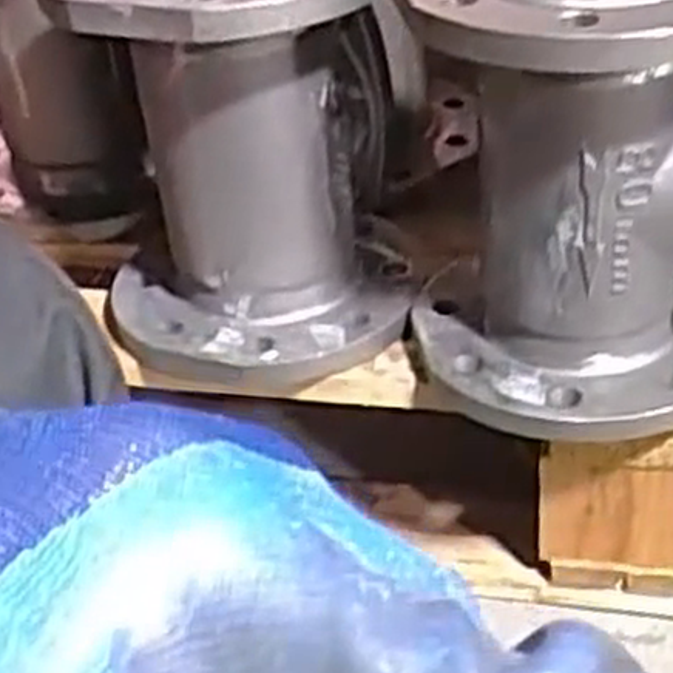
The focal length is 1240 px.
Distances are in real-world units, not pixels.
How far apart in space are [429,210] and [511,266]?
0.676 feet

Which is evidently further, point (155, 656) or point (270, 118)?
point (270, 118)

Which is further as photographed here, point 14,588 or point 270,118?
point 270,118

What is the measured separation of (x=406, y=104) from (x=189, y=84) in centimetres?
25.0

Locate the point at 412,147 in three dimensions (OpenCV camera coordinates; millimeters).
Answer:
(54, -132, 890)

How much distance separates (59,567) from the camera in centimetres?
14.2

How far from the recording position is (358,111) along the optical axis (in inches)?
28.75

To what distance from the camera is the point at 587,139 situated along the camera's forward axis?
2.000ft

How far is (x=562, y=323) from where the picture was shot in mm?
649

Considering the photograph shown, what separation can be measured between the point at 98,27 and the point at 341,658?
1.745 ft

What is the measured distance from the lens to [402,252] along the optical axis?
2.627 feet

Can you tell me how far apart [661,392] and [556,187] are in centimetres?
12.7

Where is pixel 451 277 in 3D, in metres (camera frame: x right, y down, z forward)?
(0.071, -0.036, 0.765)

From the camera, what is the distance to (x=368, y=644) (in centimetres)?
14.0

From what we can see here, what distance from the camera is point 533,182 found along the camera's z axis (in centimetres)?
63.6

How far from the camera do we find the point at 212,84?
667mm

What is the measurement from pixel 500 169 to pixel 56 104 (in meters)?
0.356

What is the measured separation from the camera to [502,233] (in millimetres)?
659

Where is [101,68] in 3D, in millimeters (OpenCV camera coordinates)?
(-151, -171, 823)
